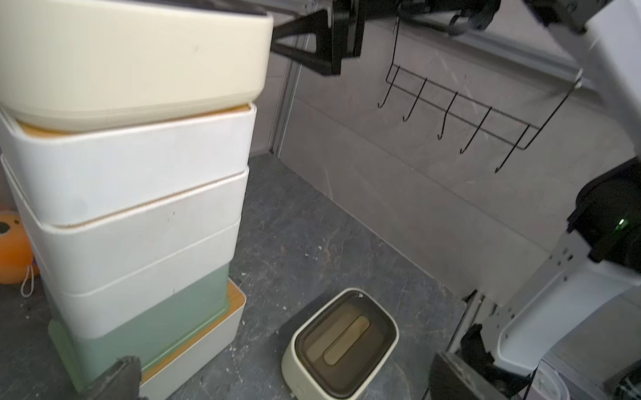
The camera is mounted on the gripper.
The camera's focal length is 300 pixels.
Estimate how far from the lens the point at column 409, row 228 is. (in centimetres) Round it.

86 cm

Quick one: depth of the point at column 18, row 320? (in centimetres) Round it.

39 cm

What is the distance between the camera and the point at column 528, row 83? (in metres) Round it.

0.63 m

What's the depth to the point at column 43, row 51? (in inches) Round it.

5 in

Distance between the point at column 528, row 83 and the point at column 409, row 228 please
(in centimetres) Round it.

40 cm

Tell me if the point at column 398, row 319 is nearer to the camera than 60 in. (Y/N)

Y

